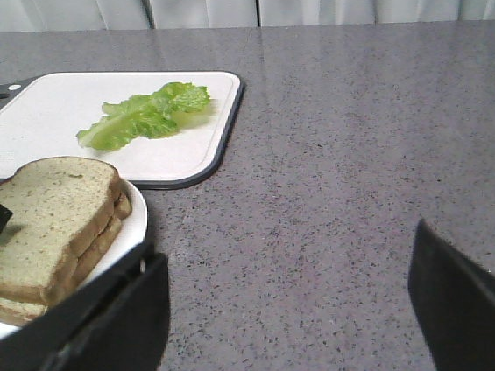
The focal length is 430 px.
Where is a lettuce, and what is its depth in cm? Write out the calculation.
Location: (149, 115)
Endpoints: (77, 137), (208, 97)
Apparent size = √((208 − 77)² + (137 − 97)²) = 137 px
Real size ≈ 14.9 cm
Distance from the camera = focal length × real size ÷ apparent size = 430 × 14.9 ÷ 137 = 46.8 cm
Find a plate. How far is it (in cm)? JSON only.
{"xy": [131, 235], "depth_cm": 36.4}
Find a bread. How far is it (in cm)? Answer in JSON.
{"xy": [63, 227], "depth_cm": 33.4}
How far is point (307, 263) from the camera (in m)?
0.344
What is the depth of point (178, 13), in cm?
76.9
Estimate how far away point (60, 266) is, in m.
0.313
